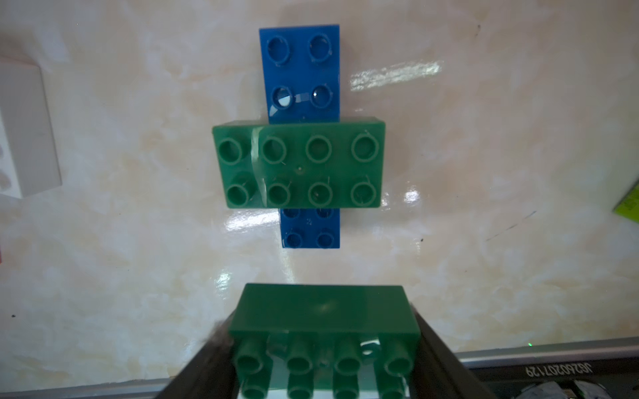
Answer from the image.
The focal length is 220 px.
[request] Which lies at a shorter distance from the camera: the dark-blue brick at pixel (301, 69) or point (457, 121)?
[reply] the dark-blue brick at pixel (301, 69)
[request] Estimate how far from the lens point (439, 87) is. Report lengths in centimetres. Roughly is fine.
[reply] 11 cm
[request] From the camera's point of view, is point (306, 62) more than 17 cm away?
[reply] no
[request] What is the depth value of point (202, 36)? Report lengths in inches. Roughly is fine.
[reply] 4 in
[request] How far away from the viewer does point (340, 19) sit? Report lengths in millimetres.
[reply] 101 mm
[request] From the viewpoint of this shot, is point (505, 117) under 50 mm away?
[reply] no
